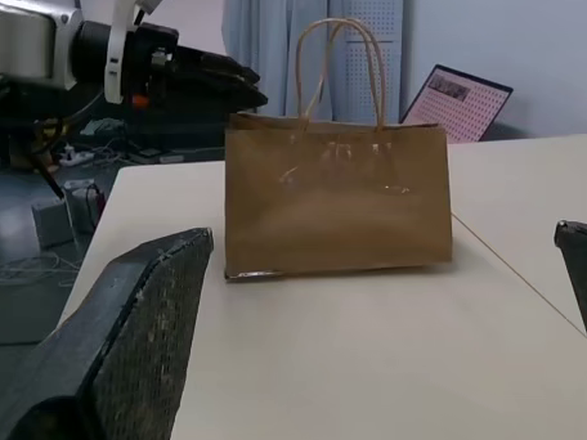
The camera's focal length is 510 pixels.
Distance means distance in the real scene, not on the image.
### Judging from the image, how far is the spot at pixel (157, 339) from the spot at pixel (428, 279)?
14.6 inches

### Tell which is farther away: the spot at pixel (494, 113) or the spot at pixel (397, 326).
The spot at pixel (494, 113)

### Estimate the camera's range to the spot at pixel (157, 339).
3.0 inches

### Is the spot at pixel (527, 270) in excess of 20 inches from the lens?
No

